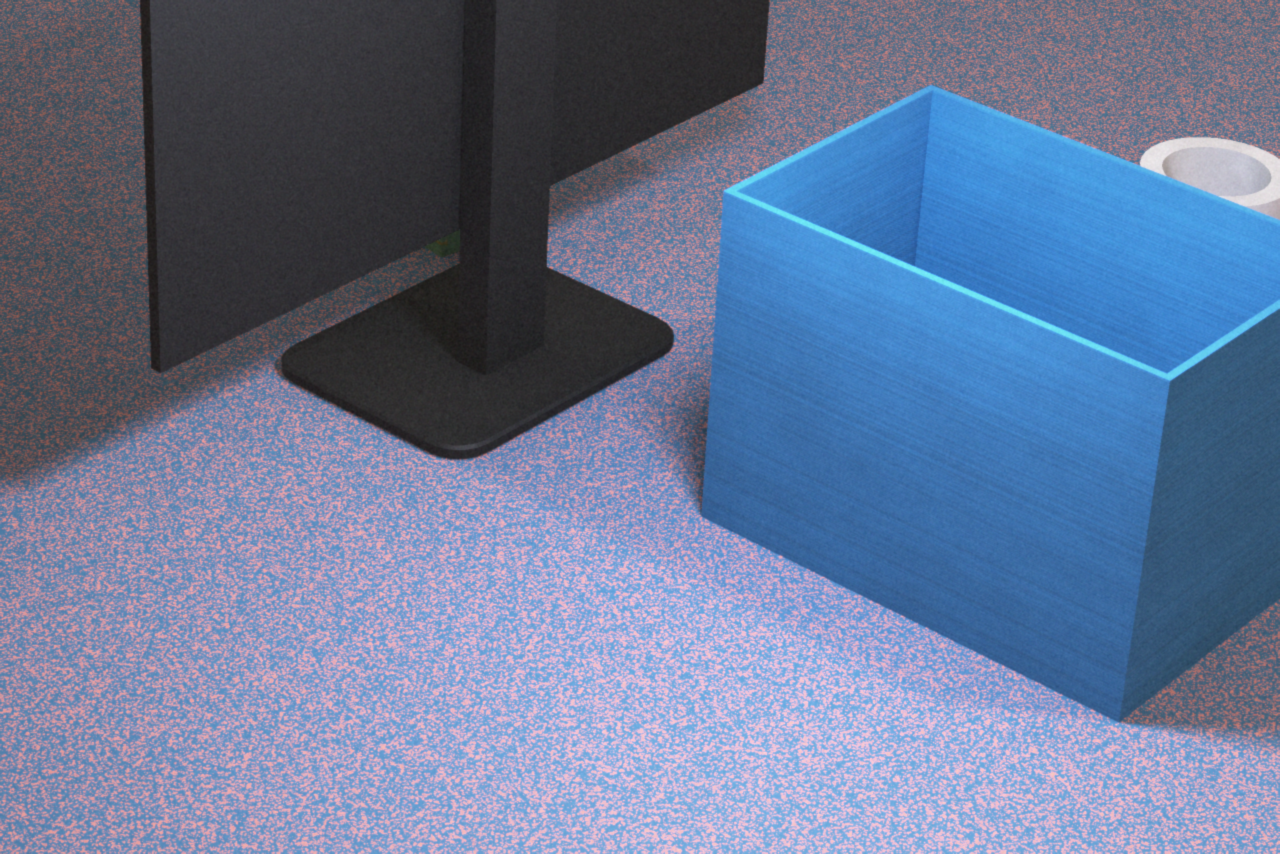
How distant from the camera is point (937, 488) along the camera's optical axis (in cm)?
190.7

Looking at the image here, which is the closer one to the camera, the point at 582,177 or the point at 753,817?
the point at 753,817

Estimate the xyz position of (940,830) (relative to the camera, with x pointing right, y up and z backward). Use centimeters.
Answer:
(15.8, -21.3, -179.3)

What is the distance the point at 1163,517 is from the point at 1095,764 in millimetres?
141

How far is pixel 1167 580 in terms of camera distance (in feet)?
6.110

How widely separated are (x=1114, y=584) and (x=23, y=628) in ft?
1.996

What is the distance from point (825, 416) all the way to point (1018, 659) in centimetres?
17.6

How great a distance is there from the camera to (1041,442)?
1.844 meters

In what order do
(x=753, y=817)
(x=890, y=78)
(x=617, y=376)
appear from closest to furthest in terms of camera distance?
(x=753, y=817) < (x=617, y=376) < (x=890, y=78)

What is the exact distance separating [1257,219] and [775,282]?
277mm

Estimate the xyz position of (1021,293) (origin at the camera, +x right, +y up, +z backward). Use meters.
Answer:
(0.233, 0.081, -2.072)

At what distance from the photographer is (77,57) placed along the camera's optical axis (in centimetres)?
254.8

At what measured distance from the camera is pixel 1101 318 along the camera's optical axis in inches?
80.23

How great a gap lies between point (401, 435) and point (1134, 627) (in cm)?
49.6

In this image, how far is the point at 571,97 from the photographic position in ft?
7.086

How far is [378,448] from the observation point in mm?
2093

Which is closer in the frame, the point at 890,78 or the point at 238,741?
the point at 238,741

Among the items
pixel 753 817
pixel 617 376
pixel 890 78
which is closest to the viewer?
pixel 753 817

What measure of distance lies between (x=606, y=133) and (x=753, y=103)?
35.3cm

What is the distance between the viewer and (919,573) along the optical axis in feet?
6.369

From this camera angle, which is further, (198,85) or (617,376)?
(617,376)

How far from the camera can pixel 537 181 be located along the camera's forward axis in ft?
6.955

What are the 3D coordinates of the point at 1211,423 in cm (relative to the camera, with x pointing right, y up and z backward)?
(30.8, 0.2, -183.0)
